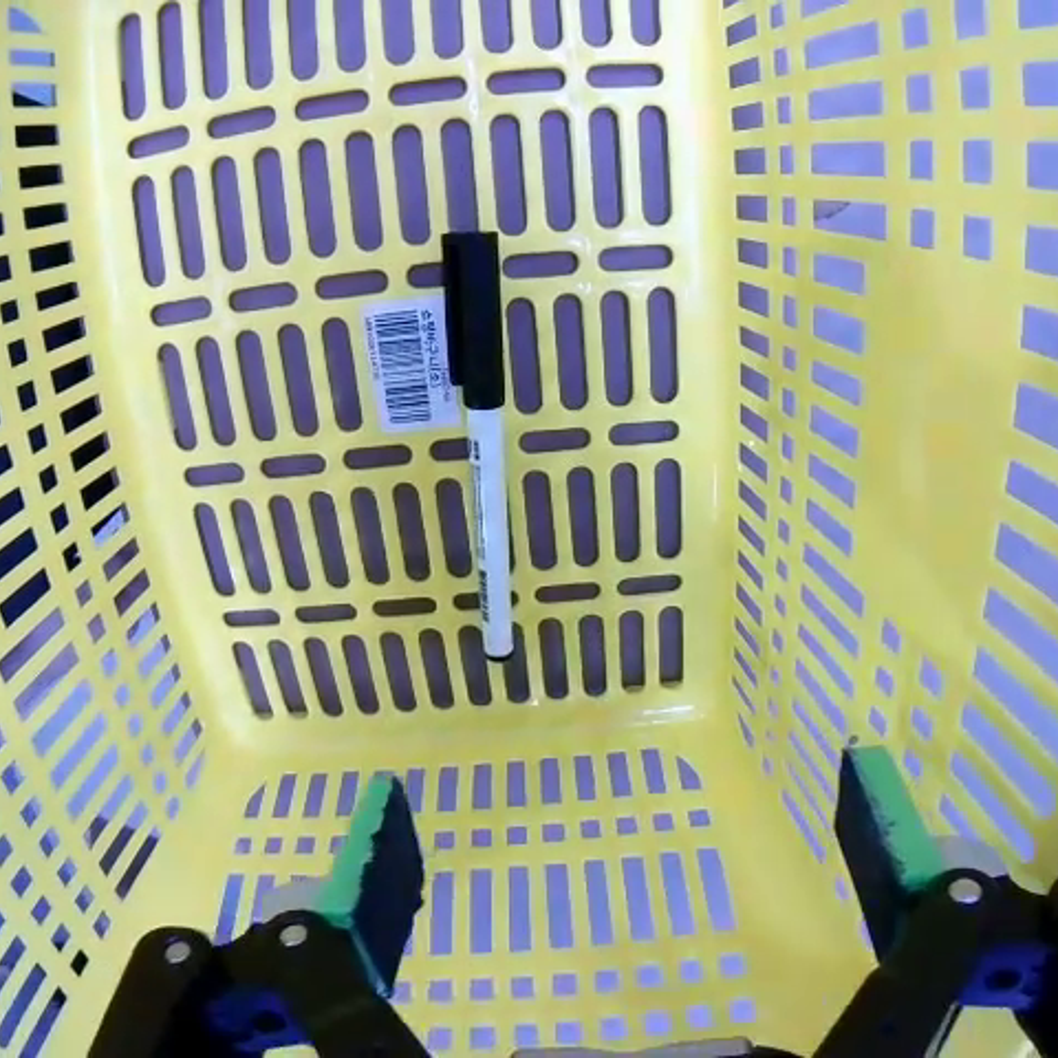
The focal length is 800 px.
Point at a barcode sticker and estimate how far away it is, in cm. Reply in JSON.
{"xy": [404, 366], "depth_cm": 22.9}
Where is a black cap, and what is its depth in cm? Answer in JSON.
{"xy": [474, 322], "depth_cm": 21.4}
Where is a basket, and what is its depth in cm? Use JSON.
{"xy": [7, 441], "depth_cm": 16.9}
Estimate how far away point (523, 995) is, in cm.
20.1
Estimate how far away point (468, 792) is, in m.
0.267
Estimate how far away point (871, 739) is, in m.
0.172
